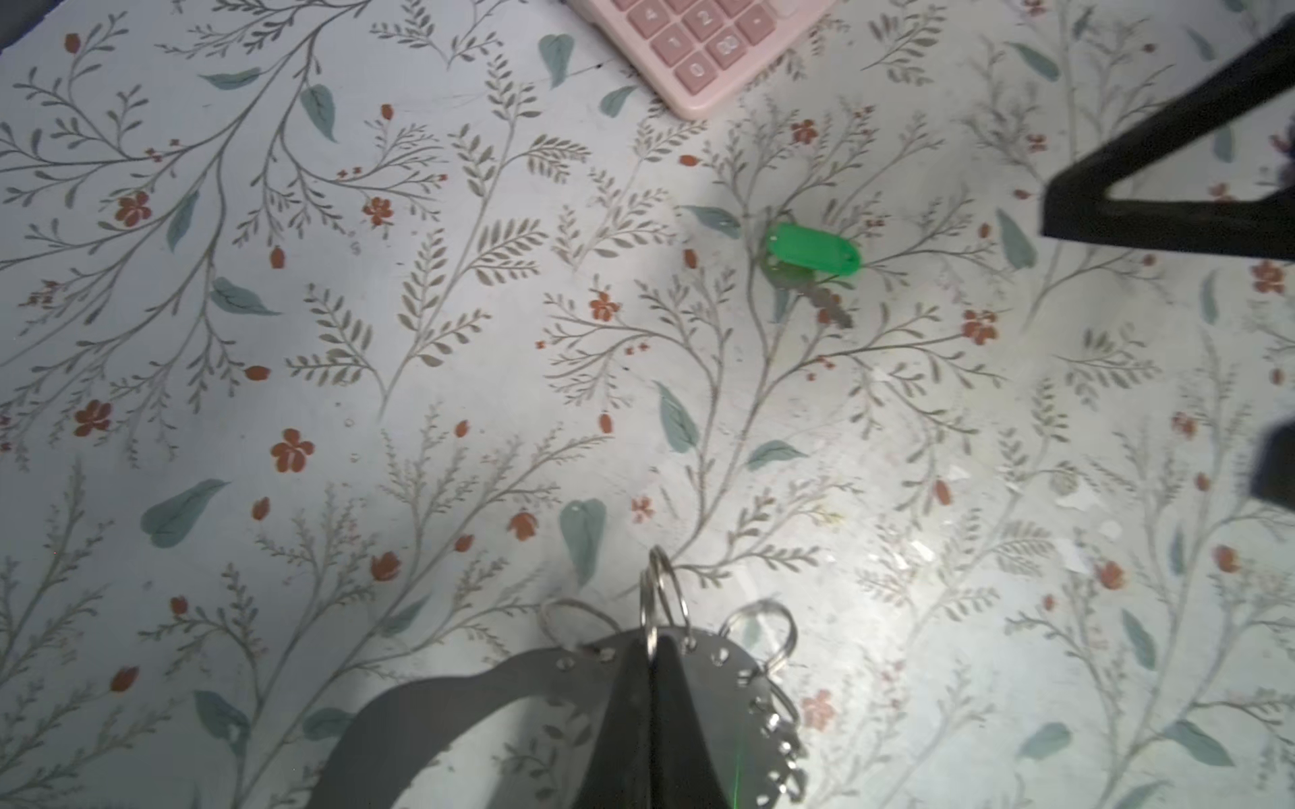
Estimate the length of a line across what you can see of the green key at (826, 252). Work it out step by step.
Physical span ≈ 4.8 cm
Opposite edges: (766, 237), (861, 262)
Apparent span = √((861 - 766)² + (262 - 237)²) = 98 px
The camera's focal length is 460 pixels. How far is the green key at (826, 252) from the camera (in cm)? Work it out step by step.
Distance = focal length · physical span / apparent span = 460 · 4.8 / 98 = 22.5 cm
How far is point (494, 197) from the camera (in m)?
0.218
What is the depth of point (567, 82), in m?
0.233
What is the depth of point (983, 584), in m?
0.196
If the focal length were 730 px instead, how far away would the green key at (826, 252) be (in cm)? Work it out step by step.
Distance = focal length · physical span / apparent span = 730 · 4.8 / 98 = 35.8 cm
